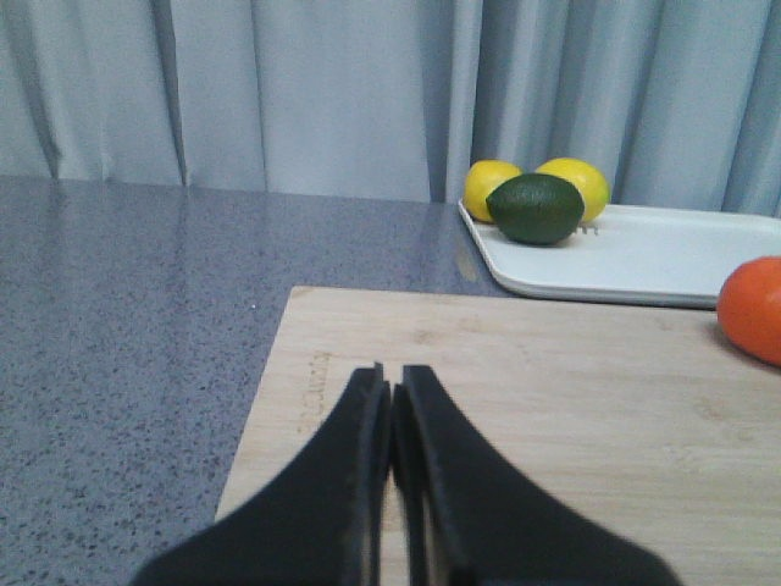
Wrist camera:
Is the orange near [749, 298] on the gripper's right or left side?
Right.
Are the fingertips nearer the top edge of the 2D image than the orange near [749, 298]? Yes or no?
No.
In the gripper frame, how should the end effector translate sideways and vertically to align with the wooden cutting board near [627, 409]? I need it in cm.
Right by 11.1 cm, down by 8.6 cm.
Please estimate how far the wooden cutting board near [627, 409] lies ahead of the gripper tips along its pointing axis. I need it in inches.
5.5 in.
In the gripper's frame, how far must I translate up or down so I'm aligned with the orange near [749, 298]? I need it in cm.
Down by 6.0 cm.
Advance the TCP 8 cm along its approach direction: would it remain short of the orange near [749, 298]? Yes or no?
Yes.
